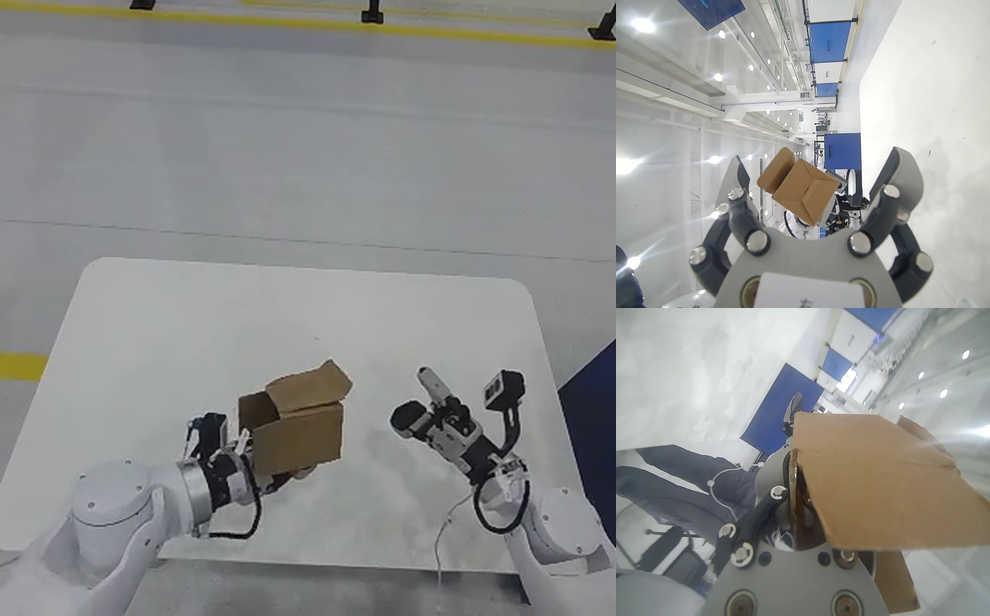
Input: Give the 3D distance separating the carton @ (803, 192) and the white label @ (808, 291). [cm] Roughly is fine. Write numbers in words.
Output: Nineteen centimetres.
Input: Does the camera see the white label @ (808, 291) from a shorter distance than the carton @ (803, 192)? (yes/no)
Output: Yes.
Input: Out of the point at (740, 179) and the point at (696, 48), which one is the farther away?
Output: The point at (696, 48).
